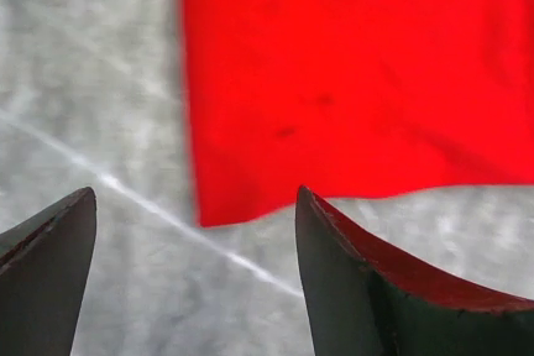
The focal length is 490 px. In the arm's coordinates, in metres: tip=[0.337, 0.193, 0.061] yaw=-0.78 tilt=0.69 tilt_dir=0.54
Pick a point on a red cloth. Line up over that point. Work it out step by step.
Red cloth: pixel (388, 1)
Going straight down, the gripper lands at: (173, 161)
Error right in the picture ~ 0.085 m
Error up in the picture ~ 0.063 m
Picture right, in the arm's axes = (cos(yaw), sin(yaw)) = (cos(-0.78), sin(-0.78)) = (0.711, -0.703)
Picture up, in the arm's axes = (-sin(yaw), cos(yaw)) = (0.703, 0.711)
Move = error right * picture right + error up * picture up = 0.085 * (0.711, -0.703) + 0.063 * (0.703, 0.711) = (0.105, -0.015) m
Goal = tip + move = (0.337, 0.193) + (0.105, -0.015) = (0.442, 0.178) m
Length of the move = sqrt(0.105**2 + (-0.015)**2) = 0.106 m
Lined up already (within 0.02 m)? 0.106 >= 0.02, so no
